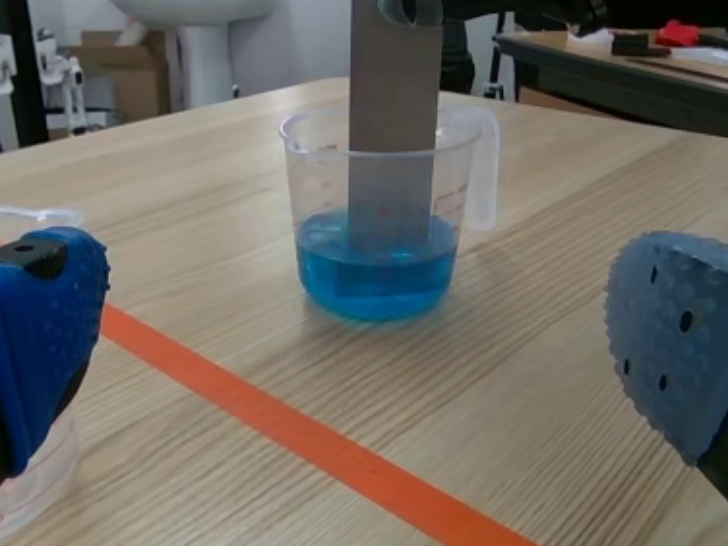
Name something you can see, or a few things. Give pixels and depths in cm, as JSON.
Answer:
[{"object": "blue solution", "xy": [376, 268], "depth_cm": 34.9}]

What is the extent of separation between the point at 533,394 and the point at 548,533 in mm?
80

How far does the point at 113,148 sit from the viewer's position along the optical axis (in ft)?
2.08

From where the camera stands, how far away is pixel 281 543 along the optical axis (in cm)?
23.5

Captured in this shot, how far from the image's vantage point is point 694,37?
109.3 cm

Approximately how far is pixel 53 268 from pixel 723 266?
3.39 inches

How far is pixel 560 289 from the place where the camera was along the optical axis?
0.41 metres

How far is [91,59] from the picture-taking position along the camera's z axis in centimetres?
247.1

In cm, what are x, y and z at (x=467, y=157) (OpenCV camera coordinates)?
(4.5, -5.1, 34.5)

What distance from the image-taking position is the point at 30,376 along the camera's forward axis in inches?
3.83

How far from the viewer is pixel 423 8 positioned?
32.1cm

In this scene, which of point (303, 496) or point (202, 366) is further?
point (202, 366)

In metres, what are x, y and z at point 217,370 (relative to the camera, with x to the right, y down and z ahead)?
(-0.063, 0.042, 0.322)

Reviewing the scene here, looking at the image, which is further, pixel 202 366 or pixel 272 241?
pixel 272 241

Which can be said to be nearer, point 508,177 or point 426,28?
point 426,28

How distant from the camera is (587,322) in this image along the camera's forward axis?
374mm

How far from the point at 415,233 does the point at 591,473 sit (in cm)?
12.6

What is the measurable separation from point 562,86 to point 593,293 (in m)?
0.73
